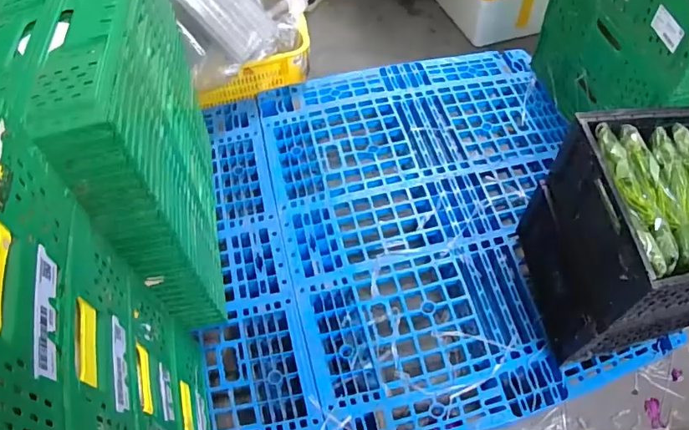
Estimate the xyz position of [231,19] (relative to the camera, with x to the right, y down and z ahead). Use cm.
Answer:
(-32.9, -56.4, 138.9)

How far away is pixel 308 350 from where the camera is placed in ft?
3.944

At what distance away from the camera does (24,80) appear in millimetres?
733

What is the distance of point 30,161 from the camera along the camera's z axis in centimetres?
53.3

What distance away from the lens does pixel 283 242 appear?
134.0cm

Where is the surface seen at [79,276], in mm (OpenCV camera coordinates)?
(-361, 88, 630)

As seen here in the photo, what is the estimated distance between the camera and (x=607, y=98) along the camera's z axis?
1.306 meters

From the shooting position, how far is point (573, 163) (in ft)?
3.223

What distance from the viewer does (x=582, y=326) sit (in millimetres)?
998

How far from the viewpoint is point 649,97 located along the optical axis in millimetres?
1111

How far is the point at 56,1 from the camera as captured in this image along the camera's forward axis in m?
0.840
